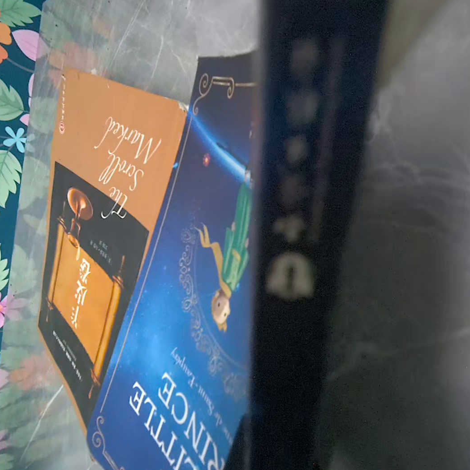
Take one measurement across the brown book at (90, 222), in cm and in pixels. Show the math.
True size: about 20.9 cm
Edge pixels: (54, 361), (126, 86)
Size in pixels = sqrt((126 - 54)^2 + (361 - 86)^2) = 284 px
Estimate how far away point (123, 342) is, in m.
0.169
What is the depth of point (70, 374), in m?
0.225
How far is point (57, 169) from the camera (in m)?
0.264
